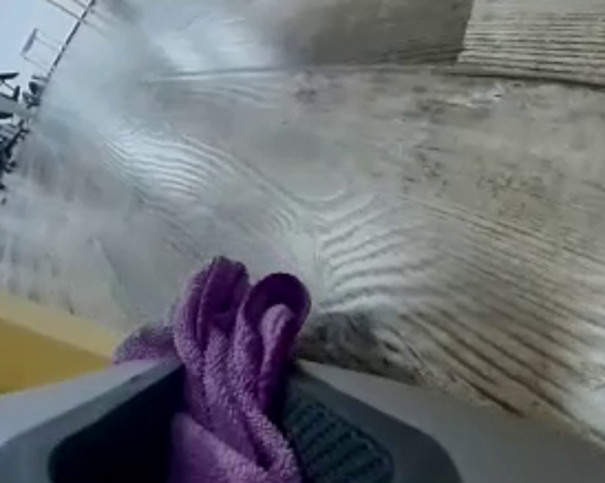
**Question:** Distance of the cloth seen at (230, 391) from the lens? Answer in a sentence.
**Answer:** The cloth seen at (230, 391) appears at a camera distance of 77 millimetres.

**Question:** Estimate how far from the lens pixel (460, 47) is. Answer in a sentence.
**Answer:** As far as I can tell, pixel (460, 47) is 135 millimetres from the camera.

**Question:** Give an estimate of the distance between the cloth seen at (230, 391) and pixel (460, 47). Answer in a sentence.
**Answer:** Pixel (460, 47) lies at a distance from the cloth seen at (230, 391) of about 164 millimetres.

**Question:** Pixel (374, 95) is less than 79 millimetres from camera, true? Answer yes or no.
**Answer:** No

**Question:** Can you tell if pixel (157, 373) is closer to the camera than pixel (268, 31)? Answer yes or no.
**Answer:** Yes

